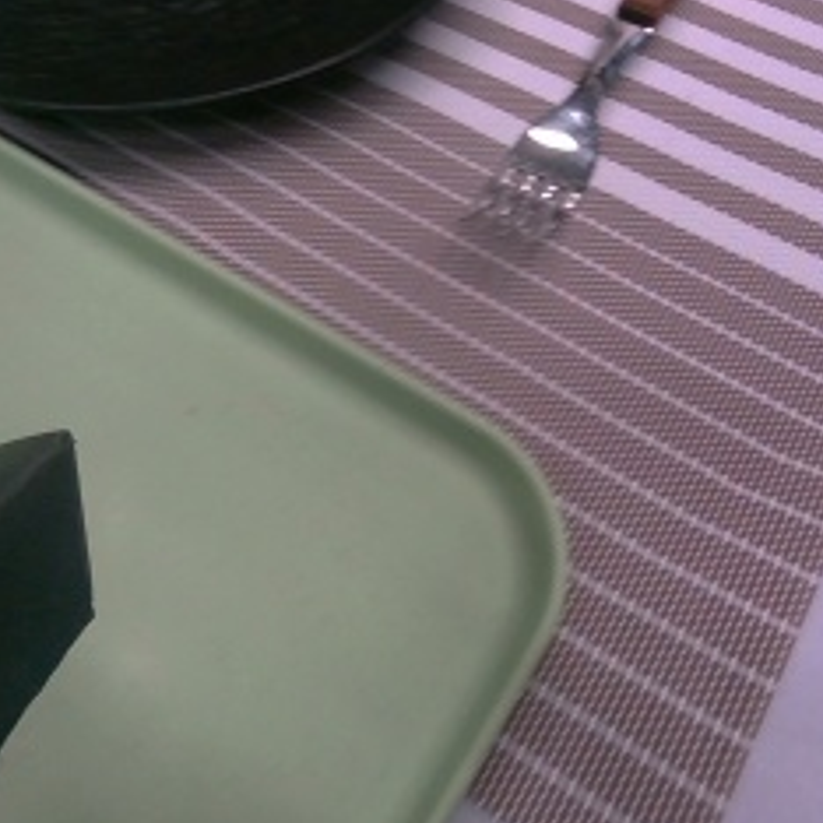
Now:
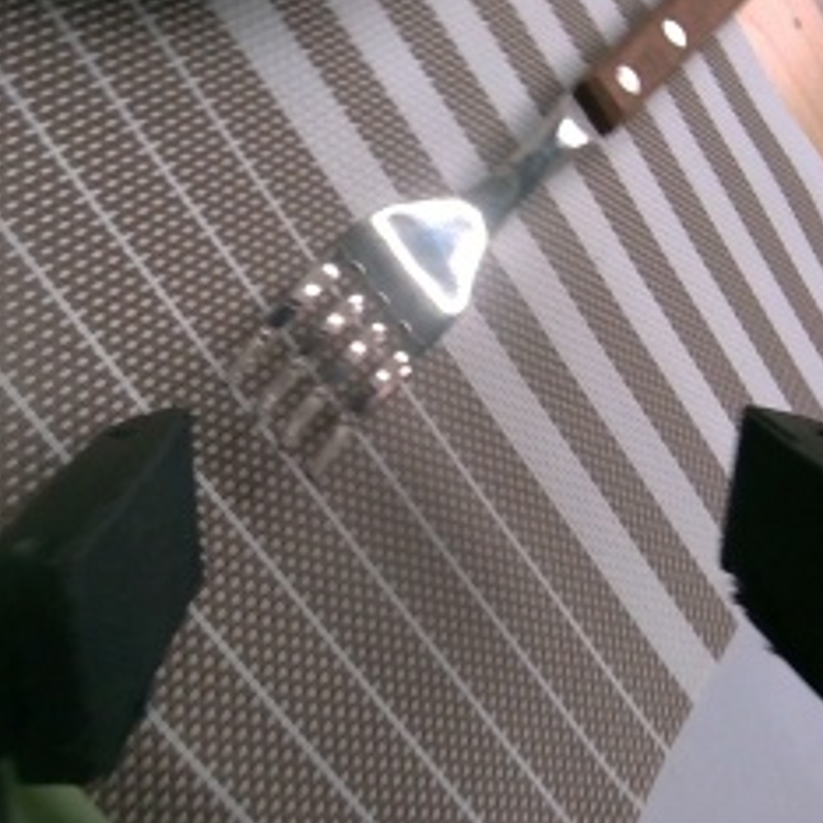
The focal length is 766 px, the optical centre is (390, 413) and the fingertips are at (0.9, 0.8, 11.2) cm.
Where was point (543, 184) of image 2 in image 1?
[624, 76]
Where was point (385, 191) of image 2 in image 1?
[520, 126]
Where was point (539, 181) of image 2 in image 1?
[619, 75]
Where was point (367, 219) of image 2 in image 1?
[515, 143]
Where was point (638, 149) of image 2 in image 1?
[695, 24]
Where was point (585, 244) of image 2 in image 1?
[674, 94]
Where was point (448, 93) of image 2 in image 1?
[539, 61]
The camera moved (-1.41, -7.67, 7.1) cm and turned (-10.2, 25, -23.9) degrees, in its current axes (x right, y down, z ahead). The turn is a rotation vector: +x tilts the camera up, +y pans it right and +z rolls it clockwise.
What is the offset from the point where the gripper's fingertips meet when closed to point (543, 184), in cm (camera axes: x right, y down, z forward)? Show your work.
In image 1: (624, 76)
Lens distortion: small
With the camera's turn undone = (624, 76) rotated by (10.2, -25, 23.9) degrees = (442, -6)
Disparity in y = -6 − 184 = -190 px
Pixels from centre = -6 − 413 = -419 px
Depth = (focal length × move down − pixels from centre × move ahead) ÷ disparity = (766 × (-7.67) − (-419) × 7.1) ÷ (-190) = (-5875.22 − (-2974.9)) ÷ (-190) = -2900.32 ÷ (-190) = 15.3 cm
Right of the camera = (x − centre x) × depth ÷ focal length = (543 − 390) × 15.3 ÷ 766 = 3.1 cm
Down from the camera = (y − centre y) × depth ÷ focal length = (184 − 413) × 15.3 ÷ 766 = -4.6 cm
Offset = (right, down, depth) − fingertips = (3.1, -4.6, 15.3) − (0.9, 0.8, 11.2) = (2.2, -5.4, 4.1) cm
Is that point where the fingertips would close? no
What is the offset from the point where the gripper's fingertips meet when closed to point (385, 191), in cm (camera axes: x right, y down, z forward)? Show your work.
In image 1: (520, 126)
Lens distortion: small
With the camera's turn undone = (520, 126) rotated by (10.2, -25, 23.9) degrees = (331, -21)
Disparity in y = -21 − 191 = -212 px
Pixels from centre = -21 − 413 = -434 px
Depth = (focal length × move down − pixels from centre × move ahead) ÷ disparity = (766 × (-7.67) − (-434) × 7.1) ÷ (-212) = (-5875.22 − (-3081.4)) ÷ (-212) = -2793.82 ÷ (-212) = 13.2 cm
Right of the camera = (x − centre x) × depth ÷ focal length = (385 − 390) × 13.2 ÷ 766 = -0.1 cm
Down from the camera = (y − centre y) × depth ÷ focal length = (191 − 413) × 13.2 ÷ 766 = -3.8 cm
Offset = (right, down, depth) − fingertips = (-0.1, -3.8, 13.2) − (0.9, 0.8, 11.2) = (-1.0, -4.6, 2.0) cm
Is that point where the fingertips would close? no
